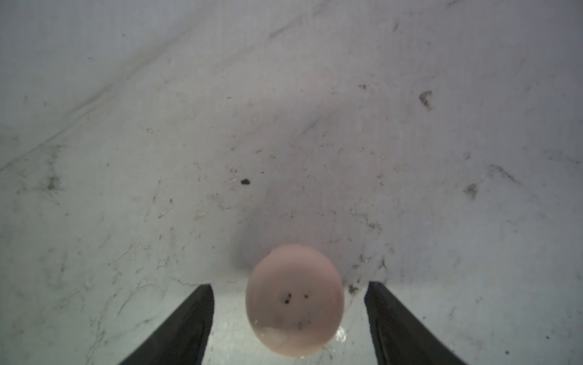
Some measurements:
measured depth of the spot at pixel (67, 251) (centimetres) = 11
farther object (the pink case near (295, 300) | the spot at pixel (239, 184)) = spot at pixel (239, 184)
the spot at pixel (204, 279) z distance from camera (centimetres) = 11
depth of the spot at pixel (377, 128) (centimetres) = 12
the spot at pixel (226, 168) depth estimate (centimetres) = 11
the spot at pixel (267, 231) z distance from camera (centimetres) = 12
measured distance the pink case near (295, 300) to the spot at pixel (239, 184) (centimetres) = 6
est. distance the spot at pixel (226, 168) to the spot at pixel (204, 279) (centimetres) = 6
